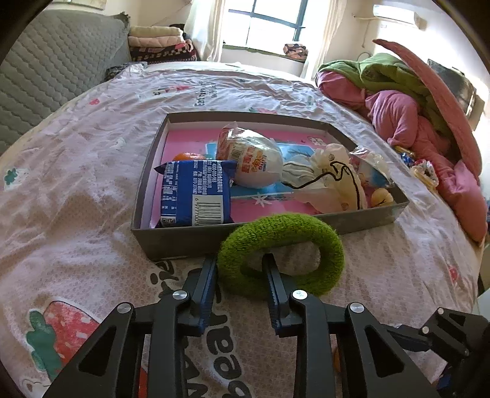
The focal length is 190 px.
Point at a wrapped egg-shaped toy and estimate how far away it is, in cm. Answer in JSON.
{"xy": [254, 160], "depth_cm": 15.9}
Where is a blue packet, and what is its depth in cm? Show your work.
Location: (196, 192)
Endpoints: (161, 193), (230, 194)
Span in pixels = √((230 − 161)² + (194 − 193)²) = 69 px
Real span ≈ 5.0 cm
Depth = focal length × real span / span in pixels = 190 × 5.0 / 69 = 13.8 cm
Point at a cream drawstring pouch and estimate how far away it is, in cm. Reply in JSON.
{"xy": [333, 177], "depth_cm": 16.2}
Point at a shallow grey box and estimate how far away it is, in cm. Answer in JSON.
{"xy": [366, 220], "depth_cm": 16.2}
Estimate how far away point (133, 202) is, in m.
0.162
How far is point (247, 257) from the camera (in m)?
0.107
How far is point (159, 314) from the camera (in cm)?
6.2
